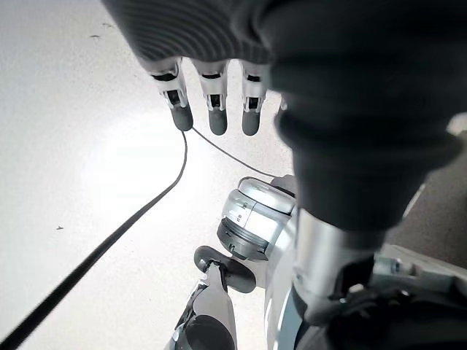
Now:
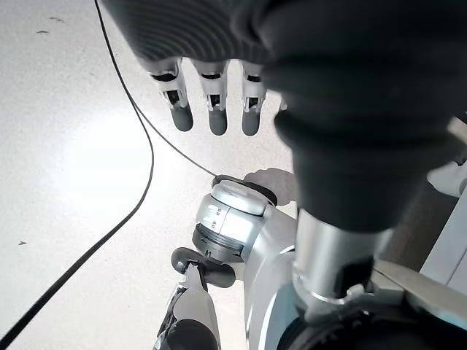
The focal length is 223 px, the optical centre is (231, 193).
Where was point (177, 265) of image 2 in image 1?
[199, 263]
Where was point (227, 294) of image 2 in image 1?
[246, 299]
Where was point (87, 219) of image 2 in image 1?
[119, 210]
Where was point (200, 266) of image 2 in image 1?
[221, 267]
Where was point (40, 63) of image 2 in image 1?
[91, 64]
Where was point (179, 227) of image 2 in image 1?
[203, 225]
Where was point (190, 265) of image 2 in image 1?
[212, 264]
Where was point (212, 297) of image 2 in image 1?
[232, 299]
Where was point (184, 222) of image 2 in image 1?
[209, 221]
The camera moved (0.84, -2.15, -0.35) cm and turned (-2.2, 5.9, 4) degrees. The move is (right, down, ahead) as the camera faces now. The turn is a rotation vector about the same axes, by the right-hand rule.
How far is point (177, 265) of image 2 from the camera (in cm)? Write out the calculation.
Match in image 1: (199, 263)
Lens distortion: small
Without the rotation = (199, 263) rotated by (2.2, -5.9, -4) degrees = (180, 258)
Parallax in y = 258 - 265 = -7 px, too small to triangulate
Estimated depth ≈ 62.6 cm
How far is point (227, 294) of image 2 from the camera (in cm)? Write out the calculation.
Match in image 1: (246, 299)
Lens distortion: small
Without the rotation = (246, 299) rotated by (2.2, -5.9, -4) degrees = (230, 288)
Parallax in y = 288 - 294 = -6 px, too small to triangulate
Estimated depth ≈ 67.7 cm
